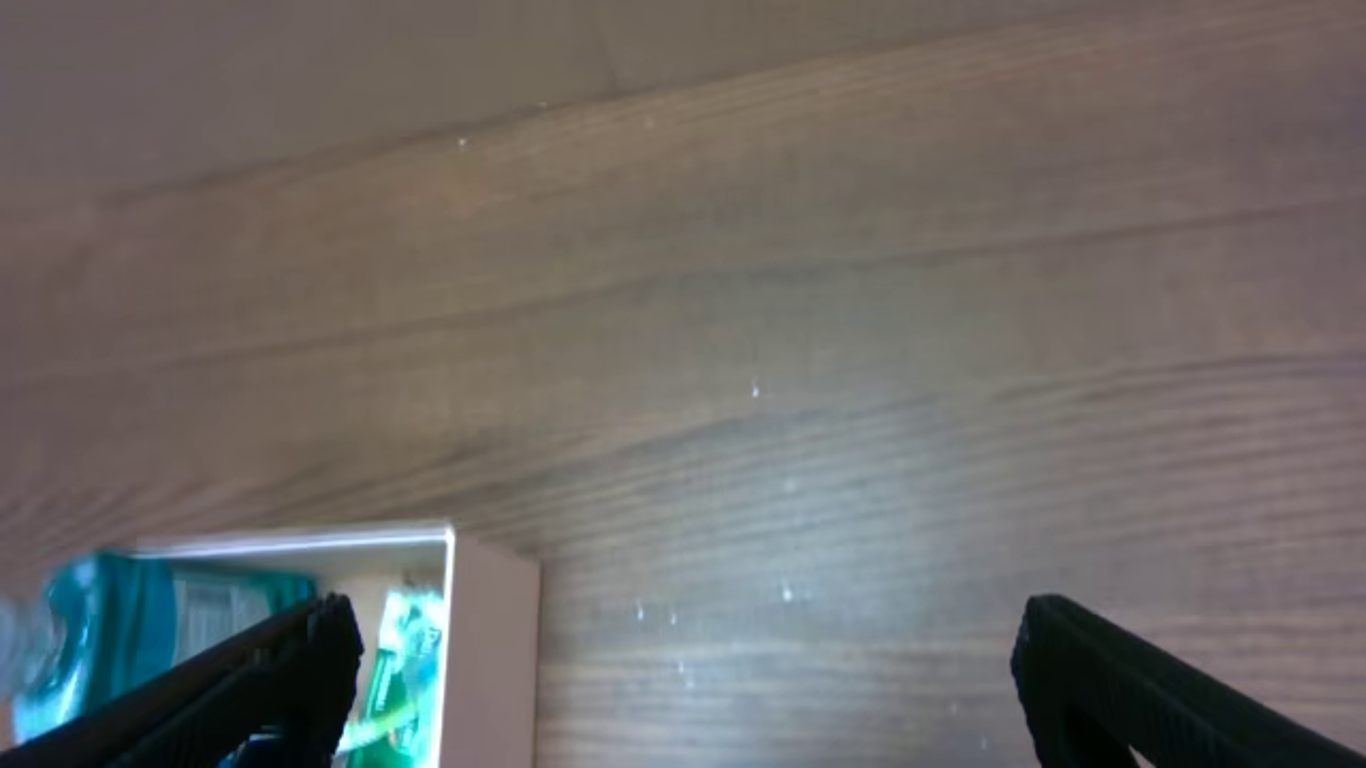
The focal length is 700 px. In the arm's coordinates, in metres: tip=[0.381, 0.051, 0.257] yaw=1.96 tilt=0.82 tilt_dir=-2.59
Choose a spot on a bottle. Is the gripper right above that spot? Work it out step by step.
Bottle: at (131, 615)
Where the gripper would land: (769, 652)
Offset right in the picture ~ -0.249 m
Offset up in the picture ~ 0.010 m
Picture right, in the arm's axes = (cos(yaw), sin(yaw)) = (cos(1.96), sin(1.96)) = (-0.379, 0.925)
Picture up, in the arm's axes = (-sin(yaw), cos(yaw)) = (-0.925, -0.379)
Move = offset right * picture right + offset up * picture up = -0.249 * (-0.379, 0.925) + 0.010 * (-0.925, -0.379) = (0.085, -0.234) m
Target = tip + move = (0.381, 0.051) + (0.085, -0.234) = (0.466, -0.183) m
Distance to move = sqrt(0.085**2 + (-0.234)**2) = 0.249 m
Lined up (within 0.02 m)? 0.249 >= 0.02, so no
